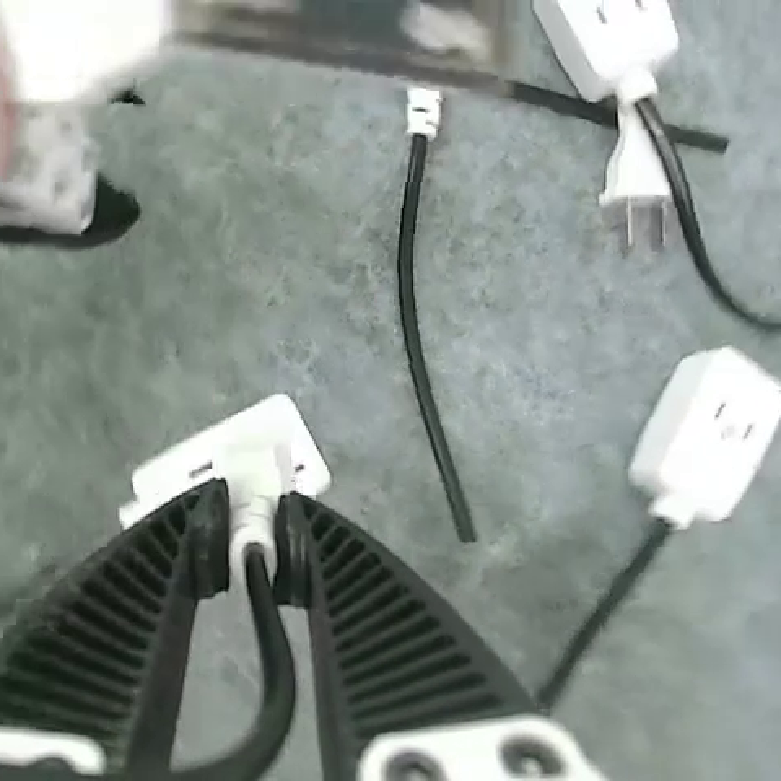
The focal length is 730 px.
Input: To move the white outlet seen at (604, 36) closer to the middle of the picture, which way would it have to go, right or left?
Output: Left
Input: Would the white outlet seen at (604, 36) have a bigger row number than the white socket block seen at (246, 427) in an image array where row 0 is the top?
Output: No
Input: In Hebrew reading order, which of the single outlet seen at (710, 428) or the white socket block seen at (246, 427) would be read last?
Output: The white socket block
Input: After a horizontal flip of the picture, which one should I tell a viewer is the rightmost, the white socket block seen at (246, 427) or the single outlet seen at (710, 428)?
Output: The white socket block
